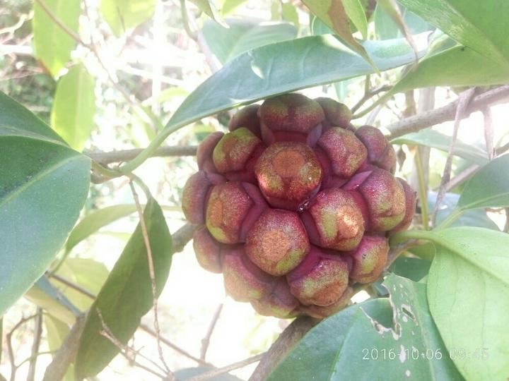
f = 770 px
Could you tell me the width of the ripening fruit near (297, 206)? Reply in plain English.
Answer: I'd estimate 2.7 in.
Along the viewing direction, how far away is the glossy green leaf near (284, 73)? Reply in plain English.
Answer: About 9.8 in.
How wide should I open the fingers to get around the red-purple fruit segment near (288, 174)? Reply in plain English.
Answer: The red-purple fruit segment near (288, 174): about 0.8 in.
What's the as-the-crow-flies distance from the branch near (135, 152) to the glossy green leaf near (284, 73)? Reply in plain English.
Answer: Close to 2.5 in.
